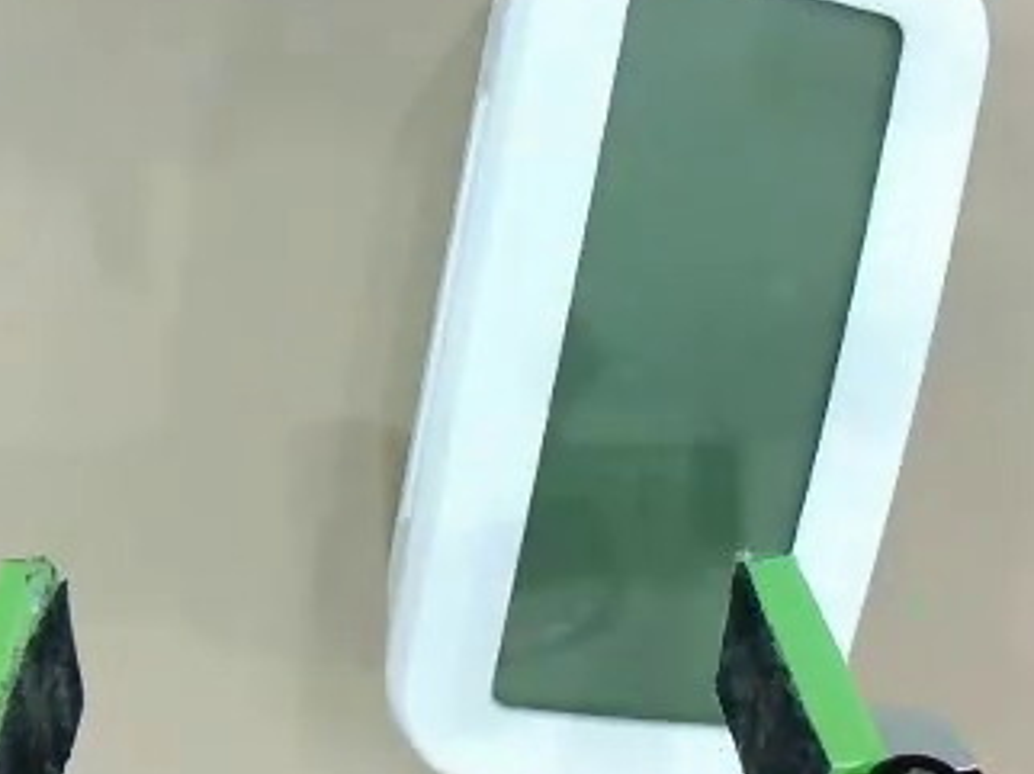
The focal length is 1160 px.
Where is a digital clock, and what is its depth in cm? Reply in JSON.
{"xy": [698, 325], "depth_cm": 16.1}
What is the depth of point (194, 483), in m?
0.20
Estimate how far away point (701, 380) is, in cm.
16.2
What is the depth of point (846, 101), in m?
0.16
